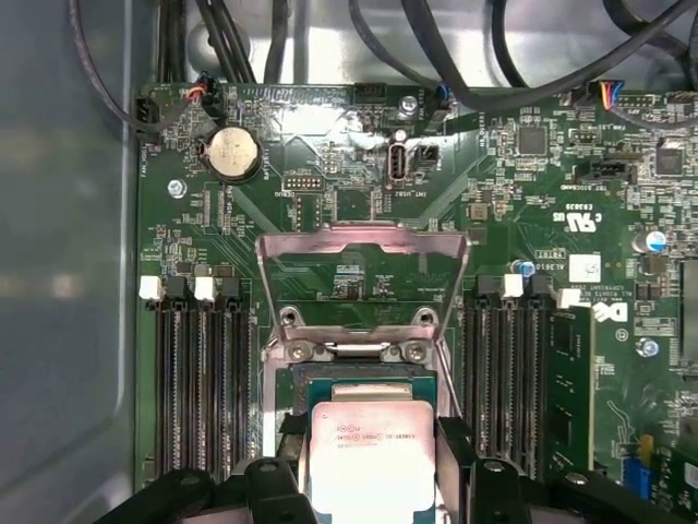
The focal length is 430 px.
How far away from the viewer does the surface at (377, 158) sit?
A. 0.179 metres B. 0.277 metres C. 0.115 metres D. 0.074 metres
A. 0.179 metres
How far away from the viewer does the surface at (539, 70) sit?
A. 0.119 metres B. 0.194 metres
B. 0.194 metres
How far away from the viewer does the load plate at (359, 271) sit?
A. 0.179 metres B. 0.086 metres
A. 0.179 metres
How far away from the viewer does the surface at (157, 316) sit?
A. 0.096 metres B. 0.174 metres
B. 0.174 metres
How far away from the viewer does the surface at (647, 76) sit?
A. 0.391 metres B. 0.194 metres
B. 0.194 metres
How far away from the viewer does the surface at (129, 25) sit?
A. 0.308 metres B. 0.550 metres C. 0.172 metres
C. 0.172 metres
